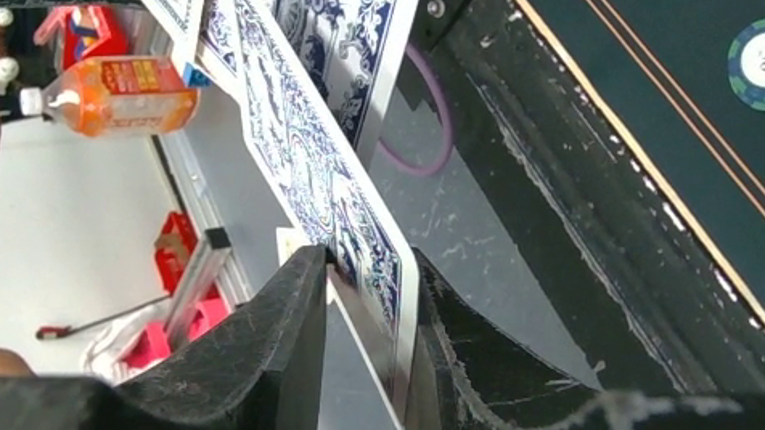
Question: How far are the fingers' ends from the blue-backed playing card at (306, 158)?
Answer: Close to 1.2 inches.

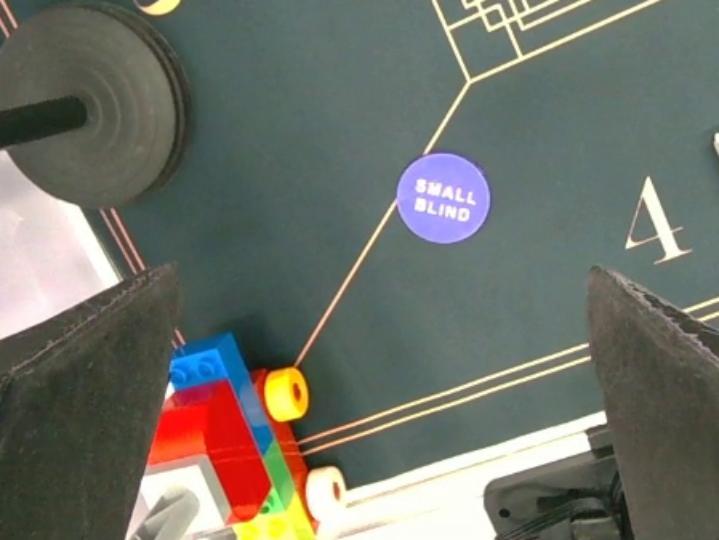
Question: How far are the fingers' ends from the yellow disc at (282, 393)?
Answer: Close to 9.8 inches.

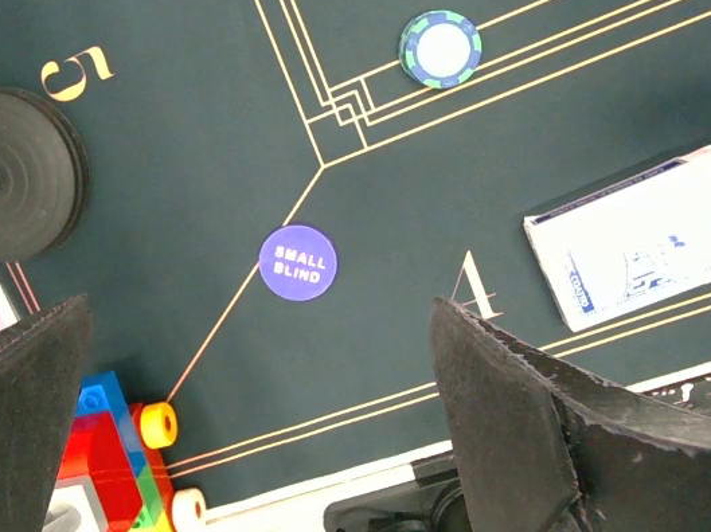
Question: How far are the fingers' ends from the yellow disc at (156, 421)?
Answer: Close to 9.9 inches.

